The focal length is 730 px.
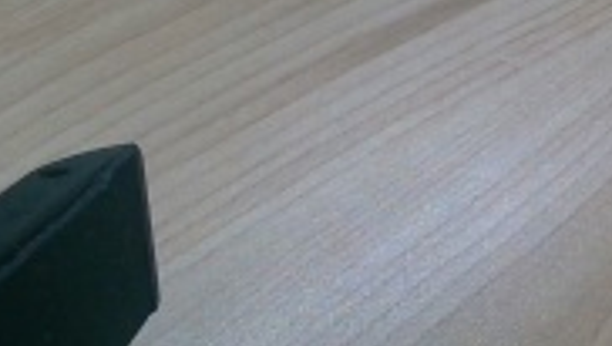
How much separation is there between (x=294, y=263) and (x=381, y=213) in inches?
0.86

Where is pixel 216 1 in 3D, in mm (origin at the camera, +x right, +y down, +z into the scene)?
(-24, -47, 204)

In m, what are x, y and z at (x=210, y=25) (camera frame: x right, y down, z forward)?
(-0.024, -0.039, 0.198)

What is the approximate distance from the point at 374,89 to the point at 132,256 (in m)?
0.101

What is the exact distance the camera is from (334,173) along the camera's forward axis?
6.49 inches

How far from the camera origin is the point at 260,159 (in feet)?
0.553

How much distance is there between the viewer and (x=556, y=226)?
15.3cm

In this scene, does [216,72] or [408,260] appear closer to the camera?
[408,260]

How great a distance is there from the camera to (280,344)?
0.460 ft

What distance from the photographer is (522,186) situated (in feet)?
0.525

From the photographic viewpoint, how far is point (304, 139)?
171 mm

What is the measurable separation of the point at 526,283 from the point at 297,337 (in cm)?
4.7

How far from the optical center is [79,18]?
0.201m

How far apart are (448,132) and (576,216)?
3.6 cm

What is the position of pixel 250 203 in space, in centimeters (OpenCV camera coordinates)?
(-1.1, 0.6, 16.1)

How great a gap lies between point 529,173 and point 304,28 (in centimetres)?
7.3

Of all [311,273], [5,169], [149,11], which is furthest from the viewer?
[149,11]

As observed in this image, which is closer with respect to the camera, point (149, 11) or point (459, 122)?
point (459, 122)

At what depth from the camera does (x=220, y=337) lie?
0.466ft

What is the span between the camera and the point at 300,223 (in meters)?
0.157

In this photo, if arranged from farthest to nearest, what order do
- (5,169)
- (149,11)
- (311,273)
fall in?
(149,11) → (5,169) → (311,273)

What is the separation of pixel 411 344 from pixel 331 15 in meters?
0.098
